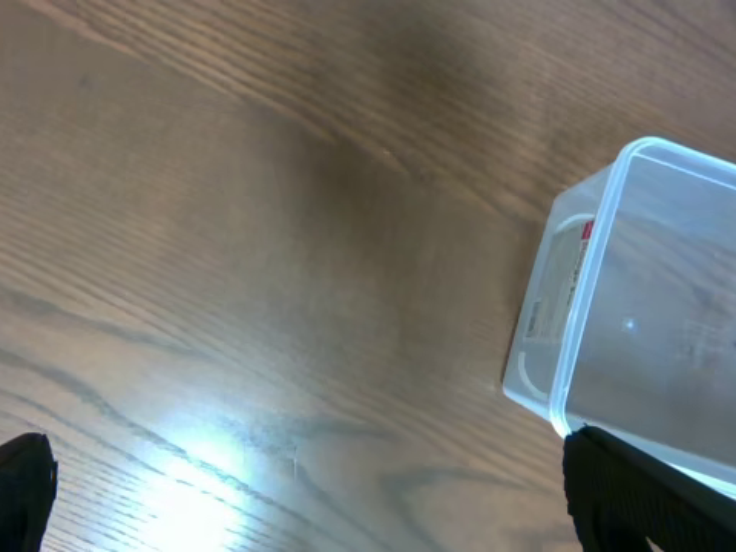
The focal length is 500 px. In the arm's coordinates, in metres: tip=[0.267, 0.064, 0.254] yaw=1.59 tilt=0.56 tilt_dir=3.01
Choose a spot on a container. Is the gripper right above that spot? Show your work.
Container: pixel (661, 353)
Where the gripper would land: (289, 360)
Gap right in the picture ≈ 0.288 m
Gap up in the picture ≈ 0.007 m
Picture right, in the arm's axes = (cos(yaw), sin(yaw)) = (cos(1.59), sin(1.59)) = (-0.019, 1.000)
Picture up, in the arm's axes = (-sin(yaw), cos(yaw)) = (-1.000, -0.019)
Move = gap right × picture right + gap up × picture up = 0.288 × (-0.019, 1.000) + 0.007 × (-1.000, -0.019) = (-0.012, 0.288) m
Target = tip + move = (0.267, 0.064) + (-0.012, 0.288) = (0.255, 0.352) m
Length of the move = √((-0.012)² + 0.288²) = 0.288 m
Lined up (within 0.02 m)? 0.288 ≥ 0.02, so no
